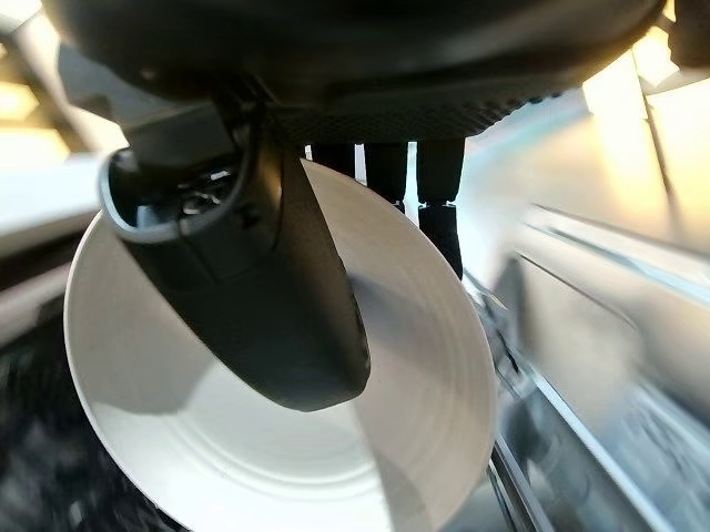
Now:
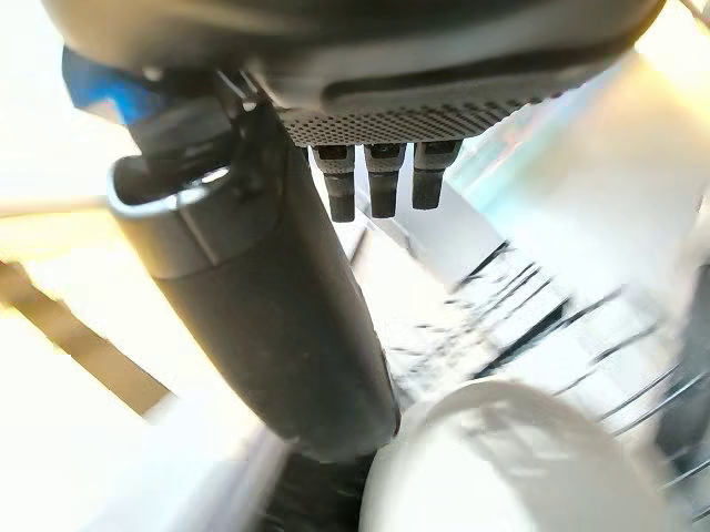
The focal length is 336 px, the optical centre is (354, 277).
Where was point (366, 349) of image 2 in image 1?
on the gripper
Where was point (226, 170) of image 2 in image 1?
moved
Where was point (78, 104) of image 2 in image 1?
on the gripper
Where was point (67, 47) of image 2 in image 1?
on the gripper
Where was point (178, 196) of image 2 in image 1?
moved
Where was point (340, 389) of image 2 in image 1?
on the gripper
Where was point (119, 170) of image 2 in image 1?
on the gripper
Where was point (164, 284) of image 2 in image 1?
on the gripper
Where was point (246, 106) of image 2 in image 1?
on the gripper
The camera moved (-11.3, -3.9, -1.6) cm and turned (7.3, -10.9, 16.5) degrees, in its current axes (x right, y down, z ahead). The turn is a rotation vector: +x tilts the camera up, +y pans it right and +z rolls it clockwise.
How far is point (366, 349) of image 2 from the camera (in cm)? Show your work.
Match in image 1: it moves with the camera, so can't triangulate
Depth by eye ≈ 8.6 cm
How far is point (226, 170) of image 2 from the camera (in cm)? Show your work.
Match in image 1: it moved, so can't triangulate
Depth by eye ≈ 5.0 cm
